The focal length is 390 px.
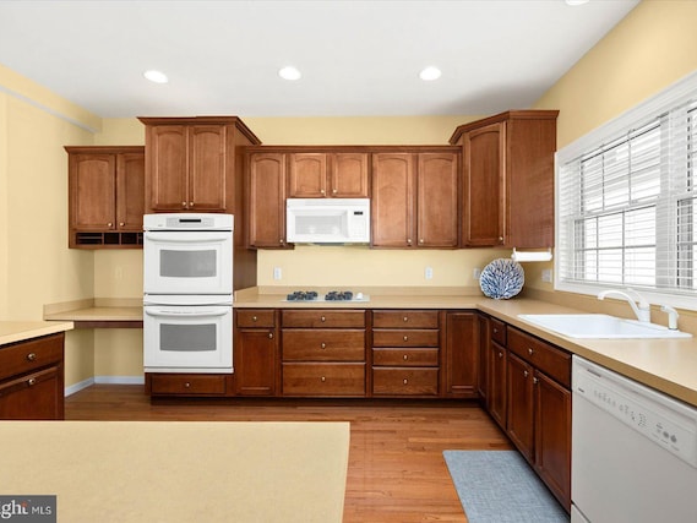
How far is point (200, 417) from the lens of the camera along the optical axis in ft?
10.4

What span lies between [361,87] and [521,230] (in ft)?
5.74

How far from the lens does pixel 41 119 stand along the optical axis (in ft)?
11.1

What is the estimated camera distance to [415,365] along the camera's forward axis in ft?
10.7

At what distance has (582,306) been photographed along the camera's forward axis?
2.66 m

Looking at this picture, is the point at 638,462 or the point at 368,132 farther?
the point at 368,132

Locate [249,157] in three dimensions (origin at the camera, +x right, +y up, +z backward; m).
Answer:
(-0.91, 0.96, -3.66)

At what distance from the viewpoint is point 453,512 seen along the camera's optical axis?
193 centimetres

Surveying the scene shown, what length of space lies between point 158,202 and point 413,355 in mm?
2494

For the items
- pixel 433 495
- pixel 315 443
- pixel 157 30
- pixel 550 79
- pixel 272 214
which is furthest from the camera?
pixel 272 214

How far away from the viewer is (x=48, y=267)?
11.4 ft

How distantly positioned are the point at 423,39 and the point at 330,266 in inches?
84.1

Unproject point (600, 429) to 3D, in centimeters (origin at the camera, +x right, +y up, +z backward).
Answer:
(98, -65, -148)

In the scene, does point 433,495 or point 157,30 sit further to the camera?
point 157,30

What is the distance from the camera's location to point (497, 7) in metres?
2.19

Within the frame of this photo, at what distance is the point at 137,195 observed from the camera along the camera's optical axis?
3670 mm

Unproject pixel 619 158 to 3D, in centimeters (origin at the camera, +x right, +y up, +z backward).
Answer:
(165, 63, -233)

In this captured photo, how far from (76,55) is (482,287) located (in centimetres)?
363

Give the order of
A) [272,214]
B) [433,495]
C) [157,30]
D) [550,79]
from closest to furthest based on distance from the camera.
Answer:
[433,495]
[157,30]
[550,79]
[272,214]

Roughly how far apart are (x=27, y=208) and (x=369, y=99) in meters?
2.95

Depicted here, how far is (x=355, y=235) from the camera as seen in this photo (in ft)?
11.5

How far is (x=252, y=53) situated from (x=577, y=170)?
2473mm

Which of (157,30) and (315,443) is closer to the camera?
(315,443)
